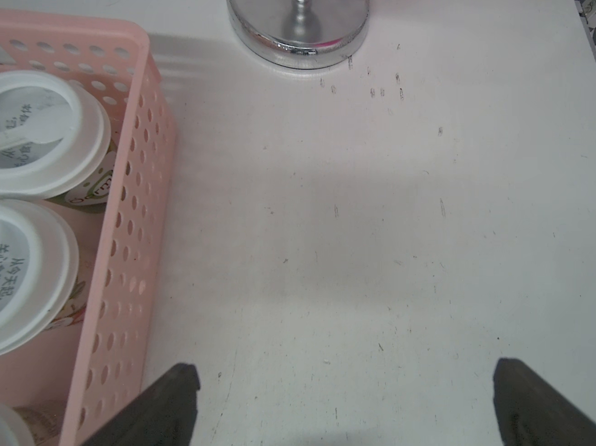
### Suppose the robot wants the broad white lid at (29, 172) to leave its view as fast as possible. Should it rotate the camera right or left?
right

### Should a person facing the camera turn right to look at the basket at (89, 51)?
yes

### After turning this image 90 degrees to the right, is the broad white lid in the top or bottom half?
top

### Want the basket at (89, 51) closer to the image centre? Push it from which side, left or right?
left

